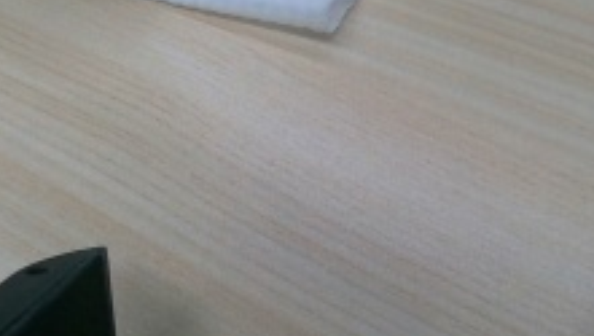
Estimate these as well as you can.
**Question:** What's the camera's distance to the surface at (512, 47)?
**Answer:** 5.2 in

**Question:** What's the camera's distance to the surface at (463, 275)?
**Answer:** 4.0 in

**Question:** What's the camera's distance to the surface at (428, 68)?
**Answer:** 5.1 in

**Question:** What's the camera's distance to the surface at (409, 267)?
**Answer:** 4.1 in

